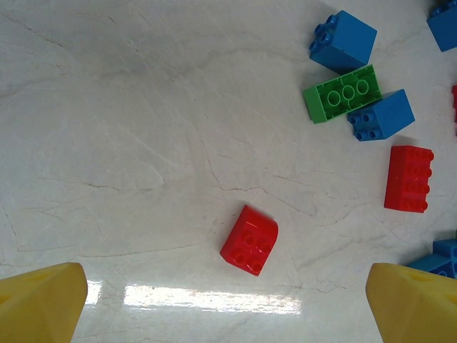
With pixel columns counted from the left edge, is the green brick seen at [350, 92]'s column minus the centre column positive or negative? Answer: Positive.
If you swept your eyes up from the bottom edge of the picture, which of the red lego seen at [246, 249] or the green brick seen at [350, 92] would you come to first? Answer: The red lego.
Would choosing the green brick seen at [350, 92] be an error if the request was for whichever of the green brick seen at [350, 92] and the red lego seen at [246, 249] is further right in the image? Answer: No.
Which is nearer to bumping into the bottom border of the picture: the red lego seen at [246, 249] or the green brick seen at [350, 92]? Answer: The red lego.
